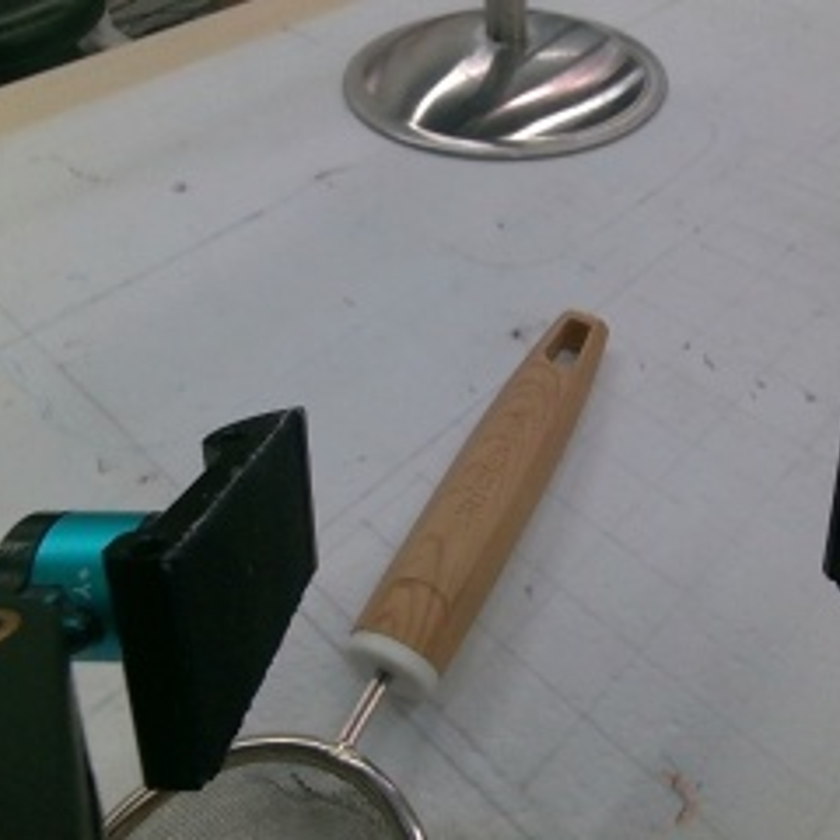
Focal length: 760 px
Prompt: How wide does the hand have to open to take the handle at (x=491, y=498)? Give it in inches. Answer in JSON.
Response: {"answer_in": 0.9}

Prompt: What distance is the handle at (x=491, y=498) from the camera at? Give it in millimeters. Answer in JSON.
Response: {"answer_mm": 179}

